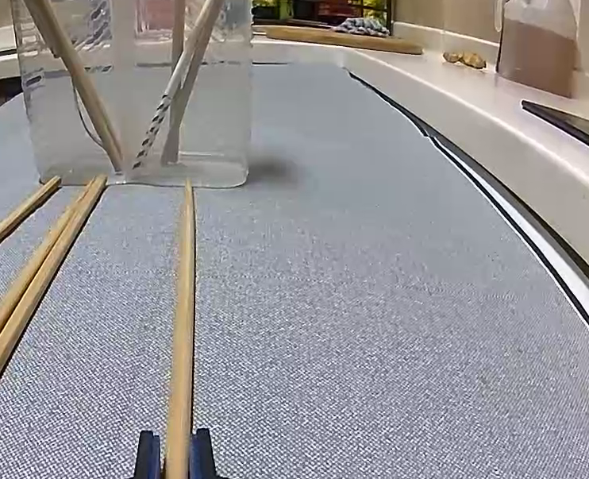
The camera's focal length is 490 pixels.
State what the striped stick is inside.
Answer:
The striped stick is inside the clear container.
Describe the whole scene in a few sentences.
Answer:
A dark gripper holds a wooden stick, like a chopstick, over a grey textured surface, with more wooden sticks lying to the left. Ahead is a clear container with several sticks standing in it, one of them with a striped pattern. A pale ledge runs along the right side, with a few items resting on it.
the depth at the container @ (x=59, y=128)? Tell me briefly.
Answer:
The z-distance from the camera to the container @ (x=59, y=128) is 0.280 m.
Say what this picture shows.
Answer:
It shows a gripper holding a wooden stick on a grey textured surface, near a clear container with sticks in it.
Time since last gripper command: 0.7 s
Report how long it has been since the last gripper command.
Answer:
0.7 s
